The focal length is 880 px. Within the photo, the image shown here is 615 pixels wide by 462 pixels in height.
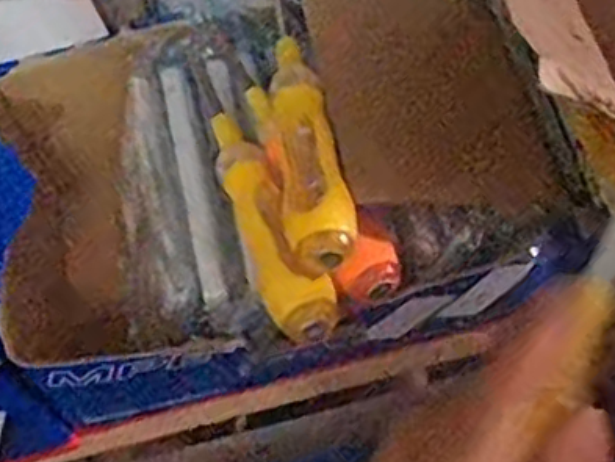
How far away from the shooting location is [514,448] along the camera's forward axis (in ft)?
0.71

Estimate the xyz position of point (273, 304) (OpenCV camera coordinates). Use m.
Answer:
(-0.012, 0.025, 0.302)

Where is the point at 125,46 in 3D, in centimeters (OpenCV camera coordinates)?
(-8.2, -8.3, 40.0)

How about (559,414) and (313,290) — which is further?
(313,290)

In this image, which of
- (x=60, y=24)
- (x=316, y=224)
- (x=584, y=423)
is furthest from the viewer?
(x=60, y=24)

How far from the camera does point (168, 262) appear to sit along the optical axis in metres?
0.35

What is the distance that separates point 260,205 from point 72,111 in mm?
142

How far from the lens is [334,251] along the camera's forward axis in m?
0.29

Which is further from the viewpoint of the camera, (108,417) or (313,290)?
(108,417)

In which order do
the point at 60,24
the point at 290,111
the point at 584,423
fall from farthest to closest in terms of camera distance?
1. the point at 60,24
2. the point at 290,111
3. the point at 584,423

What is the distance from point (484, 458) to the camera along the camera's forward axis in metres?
0.22

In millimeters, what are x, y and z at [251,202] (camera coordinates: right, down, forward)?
(-21, -10, 326)

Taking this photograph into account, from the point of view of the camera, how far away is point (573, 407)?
0.704 feet

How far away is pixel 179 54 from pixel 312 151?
0.12 meters

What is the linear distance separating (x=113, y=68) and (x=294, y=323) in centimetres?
17.4

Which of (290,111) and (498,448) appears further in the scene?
(290,111)

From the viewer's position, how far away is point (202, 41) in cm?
39.5

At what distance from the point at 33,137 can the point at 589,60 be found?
260 millimetres

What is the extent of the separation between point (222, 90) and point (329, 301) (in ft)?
0.43

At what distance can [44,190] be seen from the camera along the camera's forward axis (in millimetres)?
433

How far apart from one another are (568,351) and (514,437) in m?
0.03

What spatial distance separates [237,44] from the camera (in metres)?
0.40

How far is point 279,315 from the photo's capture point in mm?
300
